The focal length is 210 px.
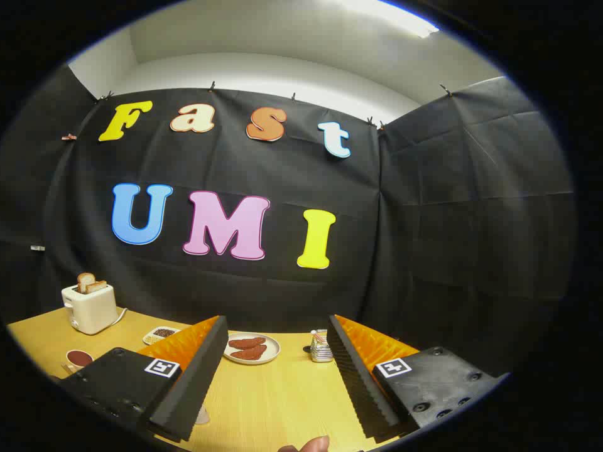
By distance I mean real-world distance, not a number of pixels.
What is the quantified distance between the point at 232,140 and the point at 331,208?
58.4cm

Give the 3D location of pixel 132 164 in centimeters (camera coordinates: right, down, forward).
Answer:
(-78.5, -35.4, 68.9)

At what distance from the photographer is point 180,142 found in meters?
0.770

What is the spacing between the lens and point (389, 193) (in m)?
0.980

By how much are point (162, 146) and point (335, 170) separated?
2.799 ft

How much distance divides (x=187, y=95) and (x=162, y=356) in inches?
51.51

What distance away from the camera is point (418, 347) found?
0.583 meters

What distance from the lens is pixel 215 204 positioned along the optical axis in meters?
0.786

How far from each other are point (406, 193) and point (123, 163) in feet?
4.525

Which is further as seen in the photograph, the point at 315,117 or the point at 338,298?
the point at 315,117

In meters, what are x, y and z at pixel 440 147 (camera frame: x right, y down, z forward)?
(0.636, -0.411, 0.709)

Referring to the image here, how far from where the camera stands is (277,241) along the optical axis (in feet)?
2.767

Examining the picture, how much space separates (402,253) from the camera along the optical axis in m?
0.841

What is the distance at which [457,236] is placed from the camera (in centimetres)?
61.1

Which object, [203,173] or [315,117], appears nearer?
[203,173]

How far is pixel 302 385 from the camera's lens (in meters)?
0.362

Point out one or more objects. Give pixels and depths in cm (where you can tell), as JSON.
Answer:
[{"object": "small white dish", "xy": [161, 334]}, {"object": "cream toaster", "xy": [89, 306]}, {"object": "yellow wooden table", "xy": [264, 408]}, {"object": "cup", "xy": [78, 359]}, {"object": "small holder", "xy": [321, 346], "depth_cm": 49.2}, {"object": "white plate", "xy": [252, 348], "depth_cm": 51.5}]

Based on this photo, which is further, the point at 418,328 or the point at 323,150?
the point at 323,150
